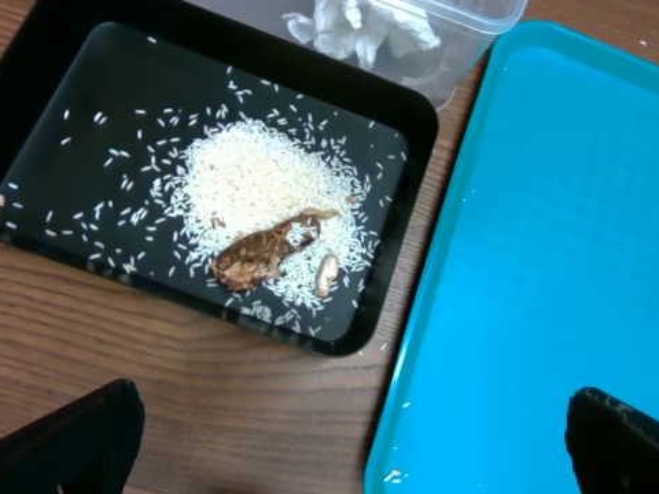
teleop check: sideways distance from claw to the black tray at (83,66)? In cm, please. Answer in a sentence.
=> The horizontal offset in the image from the tool tip to the black tray at (83,66) is 19.3cm left.
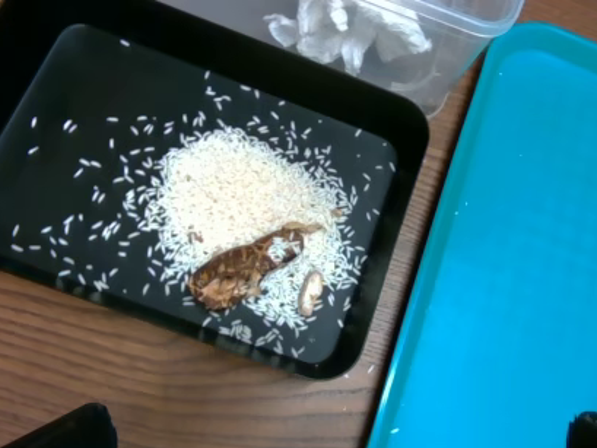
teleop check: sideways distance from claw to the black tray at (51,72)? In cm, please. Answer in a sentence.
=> The horizontal offset in the image from the tool tip to the black tray at (51,72) is 19.3cm left.
